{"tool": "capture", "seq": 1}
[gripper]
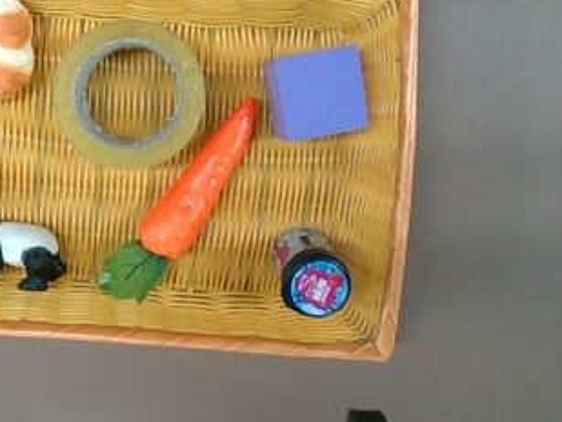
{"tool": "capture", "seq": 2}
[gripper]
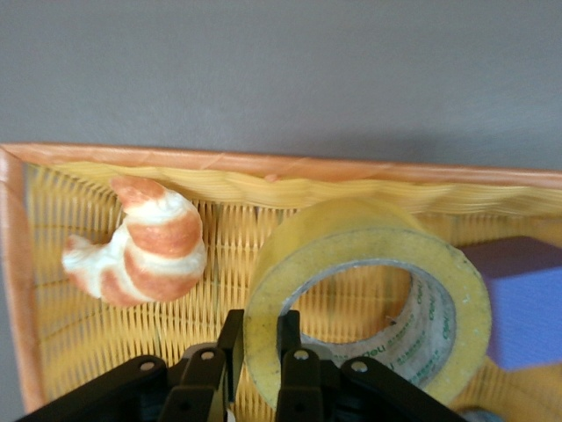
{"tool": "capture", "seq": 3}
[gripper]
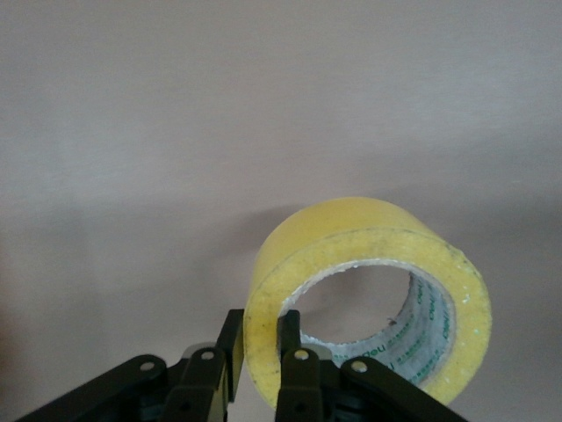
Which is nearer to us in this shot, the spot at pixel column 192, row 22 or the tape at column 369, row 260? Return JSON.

{"result": "tape at column 369, row 260"}

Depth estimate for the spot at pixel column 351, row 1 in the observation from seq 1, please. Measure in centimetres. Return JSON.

{"result_cm": 52.3}

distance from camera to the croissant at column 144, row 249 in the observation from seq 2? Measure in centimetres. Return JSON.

{"result_cm": 21.2}

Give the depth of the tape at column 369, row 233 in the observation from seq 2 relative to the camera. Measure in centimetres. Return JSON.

{"result_cm": 13.3}

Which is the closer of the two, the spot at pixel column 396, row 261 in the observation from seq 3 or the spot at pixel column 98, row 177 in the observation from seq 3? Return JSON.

{"result": "spot at pixel column 396, row 261 in the observation from seq 3"}

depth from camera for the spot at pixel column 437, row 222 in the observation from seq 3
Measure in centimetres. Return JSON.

{"result_cm": 26.5}

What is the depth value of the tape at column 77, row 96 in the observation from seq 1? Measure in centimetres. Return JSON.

{"result_cm": 50.9}

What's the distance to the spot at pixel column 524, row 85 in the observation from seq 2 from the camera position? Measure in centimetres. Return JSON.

{"result_cm": 23.8}

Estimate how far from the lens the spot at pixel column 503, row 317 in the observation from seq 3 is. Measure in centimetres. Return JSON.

{"result_cm": 27.6}

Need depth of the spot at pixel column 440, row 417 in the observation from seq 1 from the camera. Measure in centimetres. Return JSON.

{"result_cm": 64.2}

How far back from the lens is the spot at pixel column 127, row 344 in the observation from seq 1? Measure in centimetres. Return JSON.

{"result_cm": 59.2}

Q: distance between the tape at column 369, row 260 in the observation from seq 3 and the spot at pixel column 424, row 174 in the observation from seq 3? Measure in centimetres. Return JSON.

{"result_cm": 14.9}

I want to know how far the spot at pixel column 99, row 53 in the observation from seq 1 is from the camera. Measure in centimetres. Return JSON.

{"result_cm": 50.2}

